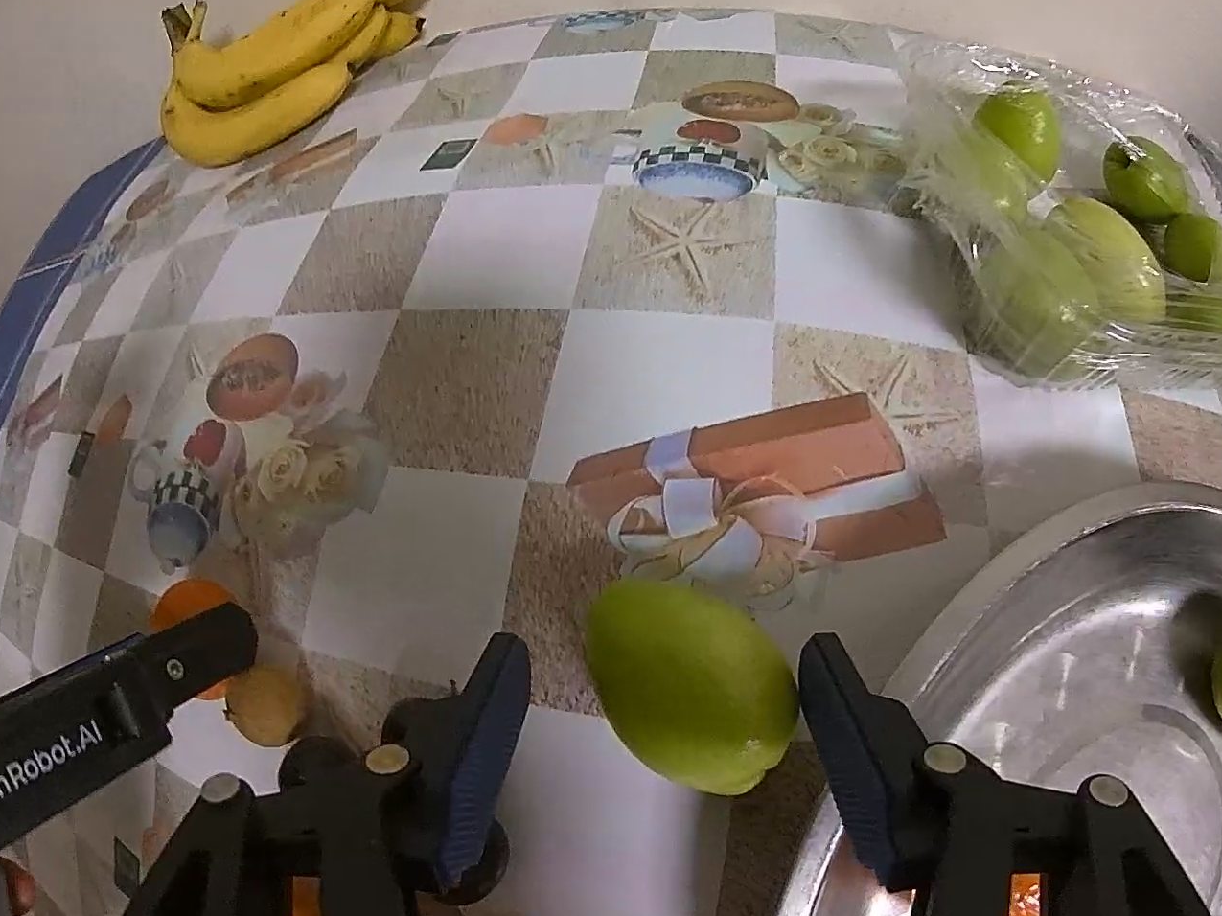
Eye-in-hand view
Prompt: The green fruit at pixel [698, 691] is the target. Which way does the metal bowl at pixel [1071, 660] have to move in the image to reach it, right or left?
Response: Left.

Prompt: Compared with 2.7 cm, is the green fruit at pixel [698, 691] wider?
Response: Yes.

